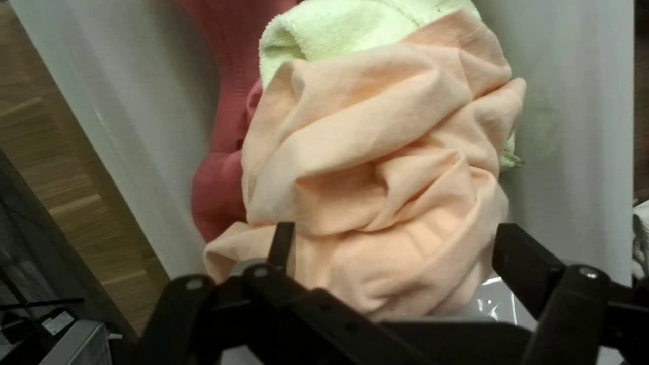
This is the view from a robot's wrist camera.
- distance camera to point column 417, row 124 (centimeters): 16.1
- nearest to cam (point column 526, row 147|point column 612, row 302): point column 612, row 302
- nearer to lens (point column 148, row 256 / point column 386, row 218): point column 386, row 218
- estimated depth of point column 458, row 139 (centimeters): 17.5
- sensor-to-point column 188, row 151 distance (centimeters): 26.2
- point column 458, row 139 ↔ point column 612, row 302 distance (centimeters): 8.9
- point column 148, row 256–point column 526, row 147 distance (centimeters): 34.0
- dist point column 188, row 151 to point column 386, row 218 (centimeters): 16.2
